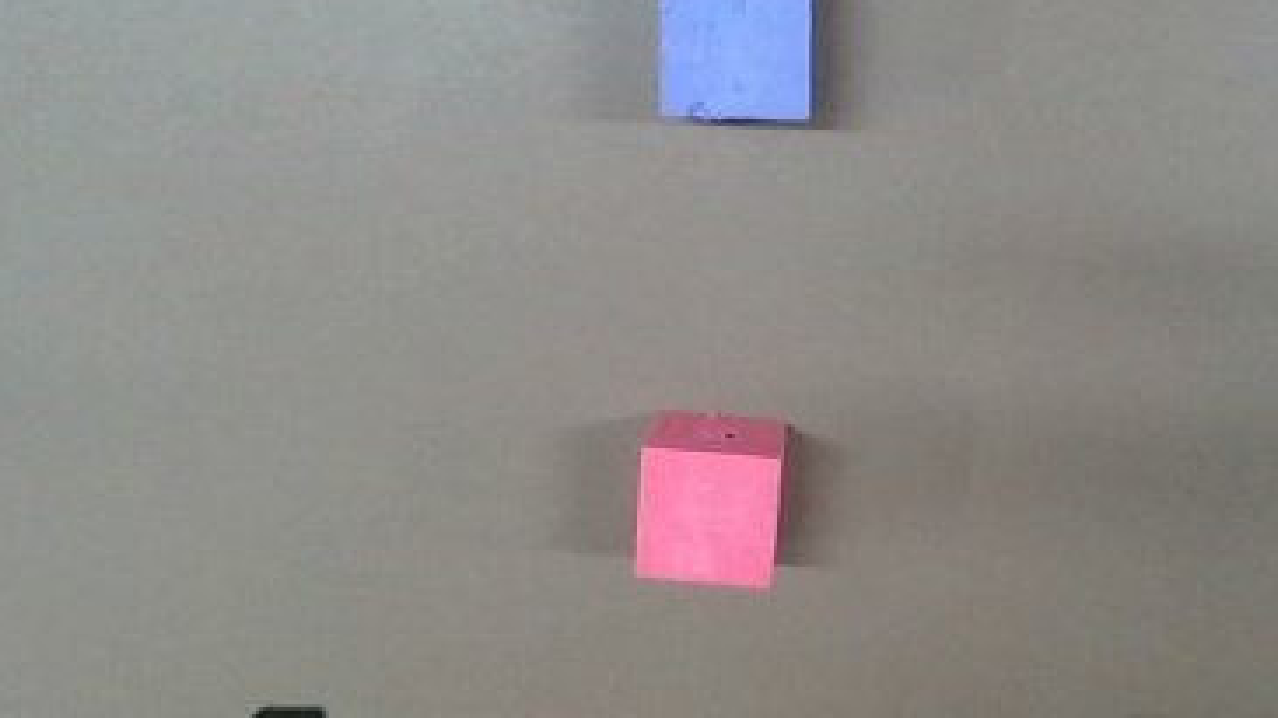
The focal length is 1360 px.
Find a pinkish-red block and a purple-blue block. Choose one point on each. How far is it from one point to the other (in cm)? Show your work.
Pinkish-red block: pixel (709, 513), depth ≈ 58.2 cm
Purple-blue block: pixel (730, 26), depth ≈ 55.0 cm
Offset in the image plane ≈ 20.3 cm
Depth offset = 58.2 − 55.0 = 3.2 cm
Straight-line distance = √(offset in the image plane² + depth offset²) = √(20.3² + 3.2²) = 20.6 cm
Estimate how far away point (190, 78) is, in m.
0.612
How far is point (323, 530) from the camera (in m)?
0.644
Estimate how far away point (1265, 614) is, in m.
0.647
